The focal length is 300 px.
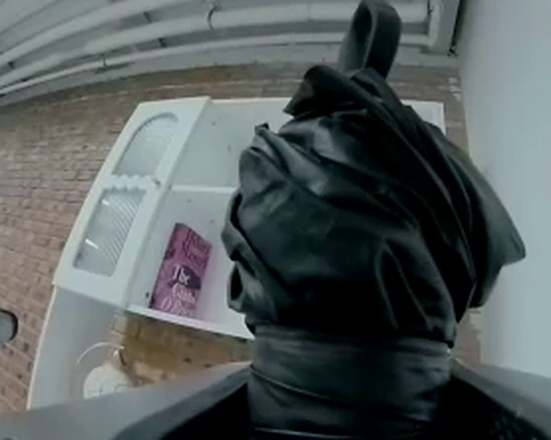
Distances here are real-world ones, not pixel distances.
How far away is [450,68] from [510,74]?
74.3cm

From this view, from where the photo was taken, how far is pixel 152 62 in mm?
1753

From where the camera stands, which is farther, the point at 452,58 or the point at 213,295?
the point at 452,58

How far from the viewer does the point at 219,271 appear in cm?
96.1

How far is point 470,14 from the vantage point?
37.26 inches

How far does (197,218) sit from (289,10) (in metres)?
0.98

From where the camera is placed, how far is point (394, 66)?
1288mm

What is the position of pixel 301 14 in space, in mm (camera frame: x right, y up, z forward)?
(73, 890, 1176)

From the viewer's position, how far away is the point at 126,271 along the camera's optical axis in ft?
2.42

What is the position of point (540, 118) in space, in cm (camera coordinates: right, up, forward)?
(51.9, 21.5, 43.9)

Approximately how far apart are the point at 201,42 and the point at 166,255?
47.76 inches

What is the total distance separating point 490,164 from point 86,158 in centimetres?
186.2

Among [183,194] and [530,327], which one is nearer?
[530,327]

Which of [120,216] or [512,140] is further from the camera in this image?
[120,216]

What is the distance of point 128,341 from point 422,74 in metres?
1.65

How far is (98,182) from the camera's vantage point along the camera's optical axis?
928 millimetres

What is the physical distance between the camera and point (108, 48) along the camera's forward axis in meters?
1.63

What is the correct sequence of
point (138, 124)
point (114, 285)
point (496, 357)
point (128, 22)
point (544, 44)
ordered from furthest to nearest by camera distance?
point (128, 22)
point (138, 124)
point (114, 285)
point (496, 357)
point (544, 44)

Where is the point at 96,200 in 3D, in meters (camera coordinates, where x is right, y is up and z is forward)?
(-0.545, 0.060, 0.896)

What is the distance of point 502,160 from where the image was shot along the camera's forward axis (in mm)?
646

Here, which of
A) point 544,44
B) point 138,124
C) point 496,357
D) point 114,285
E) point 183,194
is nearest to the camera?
point 544,44

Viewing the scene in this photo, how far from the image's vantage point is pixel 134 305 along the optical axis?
0.72 metres

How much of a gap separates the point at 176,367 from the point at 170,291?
31.2cm
